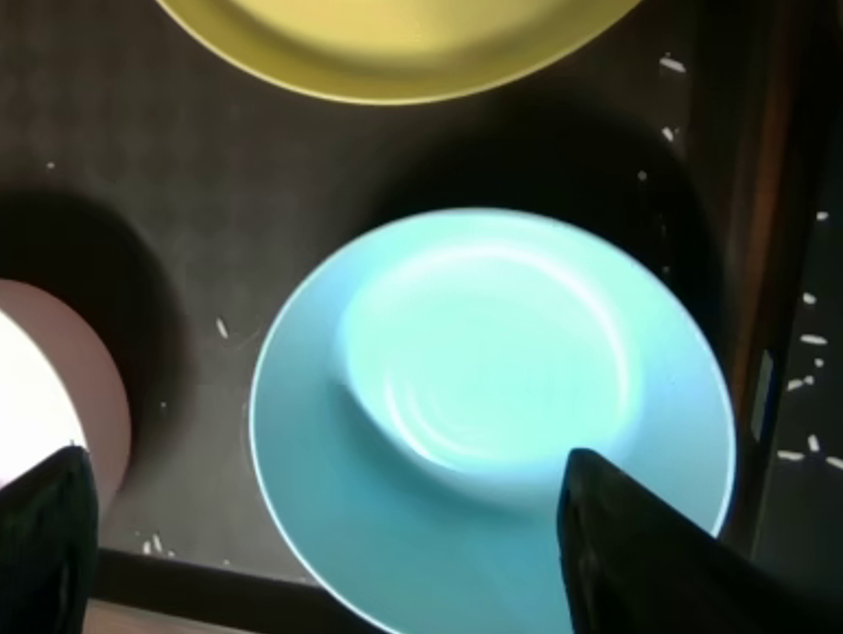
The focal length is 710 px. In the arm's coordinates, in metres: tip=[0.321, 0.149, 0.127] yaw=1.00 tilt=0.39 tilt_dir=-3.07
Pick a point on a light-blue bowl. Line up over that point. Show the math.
Light-blue bowl: pixel (483, 348)
Where the gripper would land: (420, 315)
Gap right in the picture ≈ 0.019 m
Gap up in the picture ≈ -0.009 m
Picture right, in the arm's axes = (cos(yaw), sin(yaw)) = (cos(1.00), sin(1.00)) = (0.540, 0.841)
Picture up, in the arm's axes = (-sin(yaw), cos(yaw)) = (-0.841, 0.540)
Move = gap right · picture right + gap up · picture up = 0.019 · (0.540, 0.841) + (-0.009) · (-0.841, 0.540) = (0.018, 0.011) m
New position = tip + move = (0.321, 0.149) + (0.018, 0.011) = (0.339, 0.160) m
Length of the move = √(0.018² + 0.011²) = 0.021 m
Lined up to begin with (within 0.02 m)? 0.021 ≥ 0.02, so no
